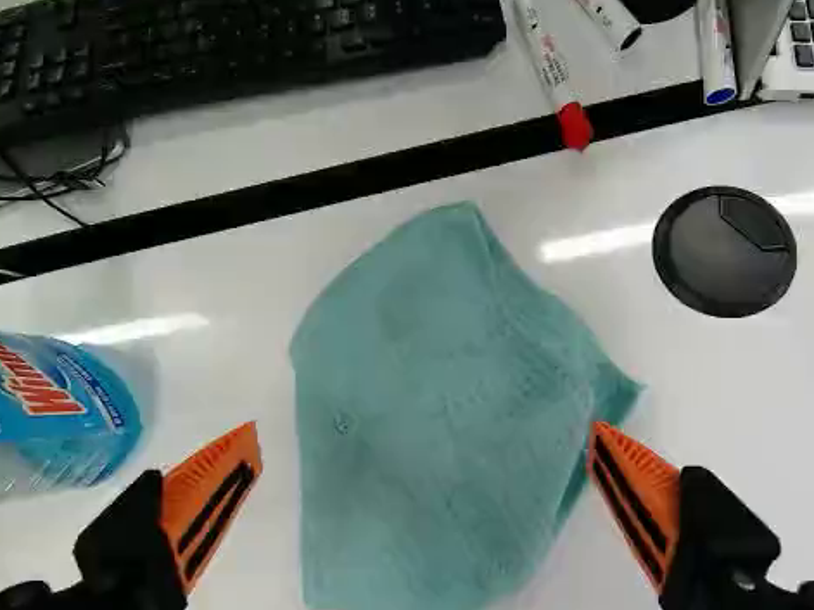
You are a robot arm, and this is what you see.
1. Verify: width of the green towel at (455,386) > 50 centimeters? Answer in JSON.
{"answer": false}
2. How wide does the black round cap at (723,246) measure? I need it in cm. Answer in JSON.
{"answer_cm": 9.1}
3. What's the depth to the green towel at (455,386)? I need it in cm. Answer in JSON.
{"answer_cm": 23.7}
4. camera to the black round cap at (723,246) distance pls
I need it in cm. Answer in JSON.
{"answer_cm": 27.0}
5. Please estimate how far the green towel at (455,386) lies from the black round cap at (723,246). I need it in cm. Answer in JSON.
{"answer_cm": 20.4}
